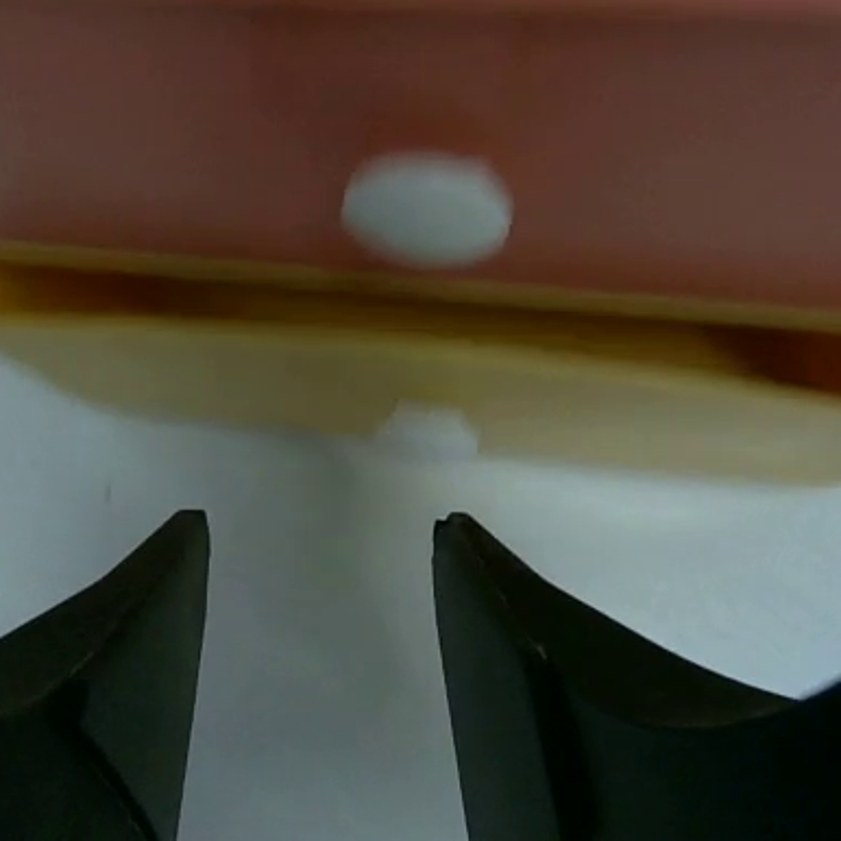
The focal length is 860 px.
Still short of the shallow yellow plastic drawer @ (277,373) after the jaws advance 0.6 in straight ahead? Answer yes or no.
yes
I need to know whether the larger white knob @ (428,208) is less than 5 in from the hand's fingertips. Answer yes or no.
yes
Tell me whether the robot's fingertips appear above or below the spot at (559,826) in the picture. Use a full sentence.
In the picture, the robot's fingertips are above the spot at (559,826).
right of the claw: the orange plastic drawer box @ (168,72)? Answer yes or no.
no
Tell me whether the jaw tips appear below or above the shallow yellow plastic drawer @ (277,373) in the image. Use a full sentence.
In the image, the jaw tips are below the shallow yellow plastic drawer @ (277,373).
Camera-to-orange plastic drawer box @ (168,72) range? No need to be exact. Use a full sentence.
In camera coordinates, the orange plastic drawer box @ (168,72) has a depth of 4 in.
